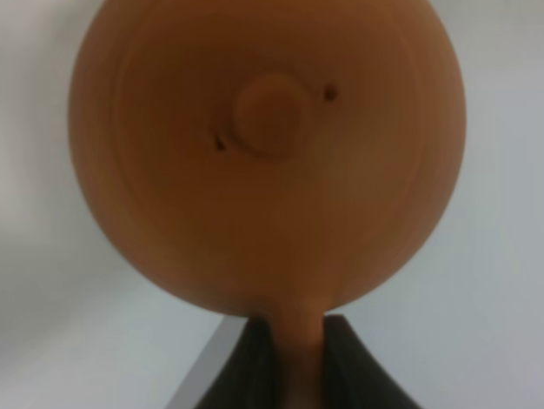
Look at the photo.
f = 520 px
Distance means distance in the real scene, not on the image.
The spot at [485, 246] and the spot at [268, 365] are 0.303 m apart.
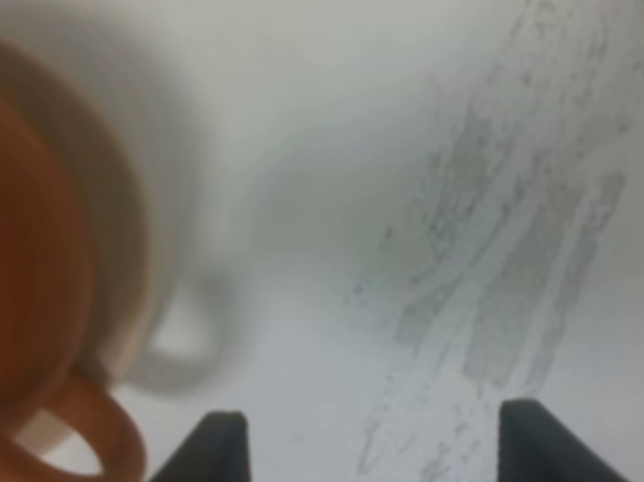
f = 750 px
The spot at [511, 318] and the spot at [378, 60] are 0.072 m apart.
